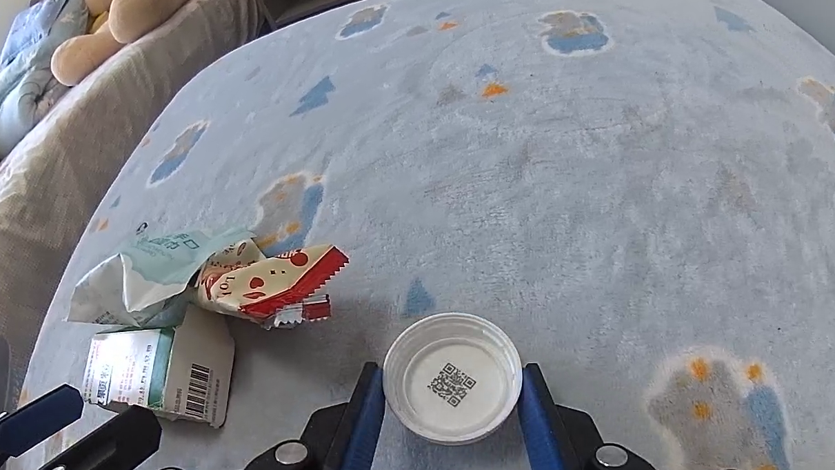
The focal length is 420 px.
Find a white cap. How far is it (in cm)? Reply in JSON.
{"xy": [452, 377], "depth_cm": 12.6}
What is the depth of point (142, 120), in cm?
74.9
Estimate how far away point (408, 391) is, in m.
0.126
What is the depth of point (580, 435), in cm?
8.3
